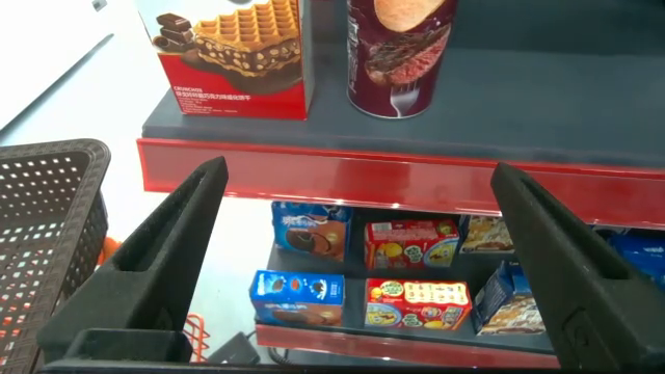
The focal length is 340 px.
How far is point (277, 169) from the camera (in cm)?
23.7
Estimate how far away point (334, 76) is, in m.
0.278
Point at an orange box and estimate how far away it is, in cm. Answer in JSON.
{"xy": [426, 304], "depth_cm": 46.8}
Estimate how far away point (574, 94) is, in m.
0.261
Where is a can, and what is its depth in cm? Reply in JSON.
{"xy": [398, 27], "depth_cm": 19.5}
